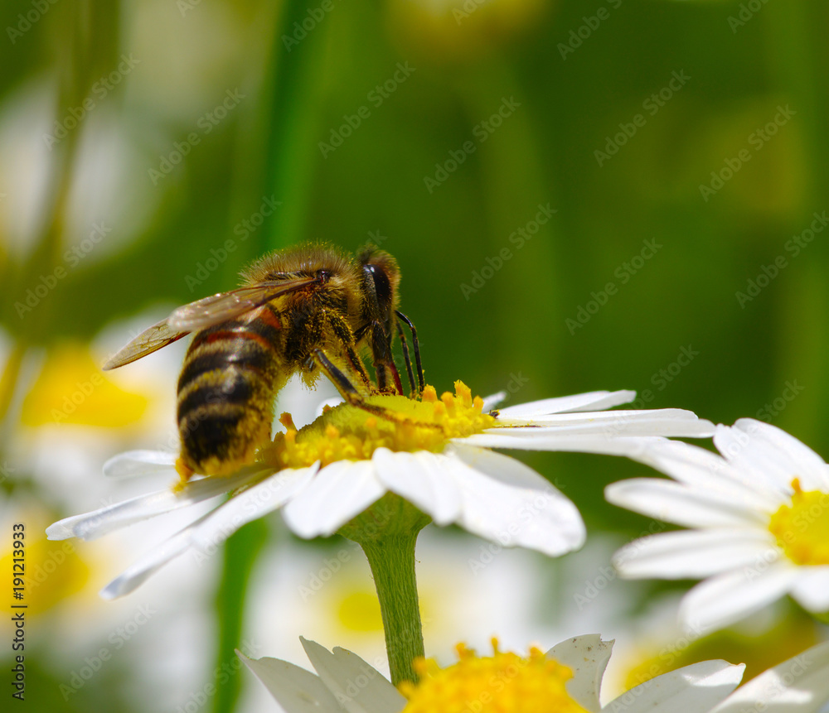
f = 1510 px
1. Estimate the distance between the camera and the white petal near (618, 423). Use cm. Leave out the unit.
5.6
2. What's the depth of the bee near (279, 346) in this frame (cm)? Leave out the unit.
6.6
3. What distance is the daisy flower near (400, 466) from the camera at (cm)? Leave out the unit.
5.4
